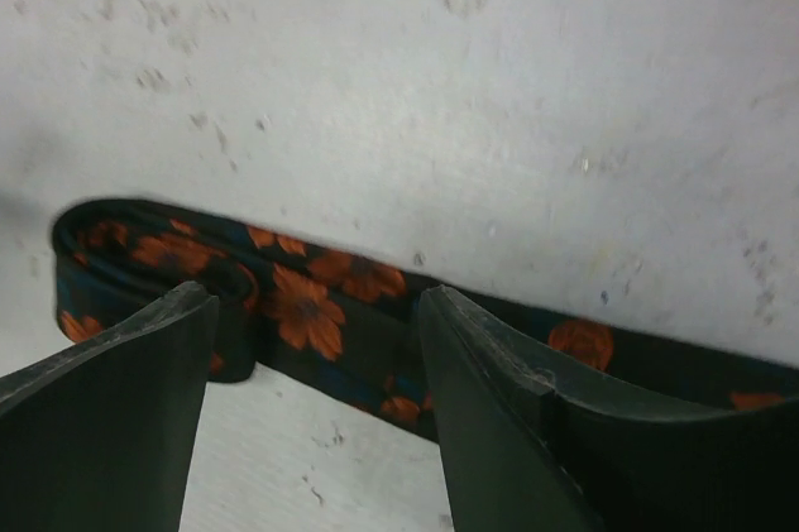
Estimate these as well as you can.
Would moving the gripper 20 millimeters in its pointing direction leave it still before the curled fabric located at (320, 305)?

Yes.

Gripper aimed at the curled fabric, within 40 millimeters?

No.

